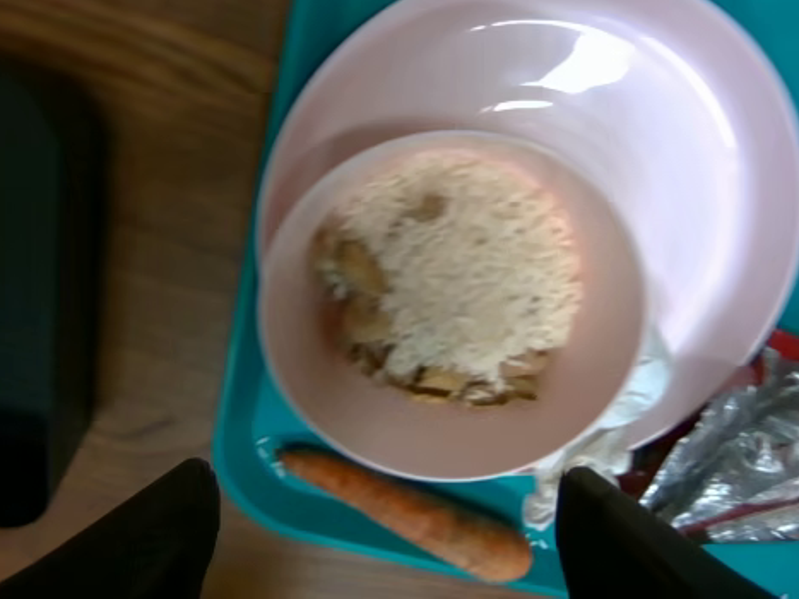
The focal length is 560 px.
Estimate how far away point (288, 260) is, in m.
0.190
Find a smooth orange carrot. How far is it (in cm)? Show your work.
Location: (462, 536)
Edge pixels: (287, 448), (529, 569)
Size in the image = sqrt((529 - 287)^2 + (569 - 448)^2) = 271 px
True size: about 12.2 cm
Depth = focal length * true size / size in the image = 560 * 12.2 / 271 = 25.2 cm
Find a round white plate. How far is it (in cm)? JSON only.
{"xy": [606, 69], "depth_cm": 18.4}
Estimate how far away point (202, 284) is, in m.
0.229
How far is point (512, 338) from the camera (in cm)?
20.0
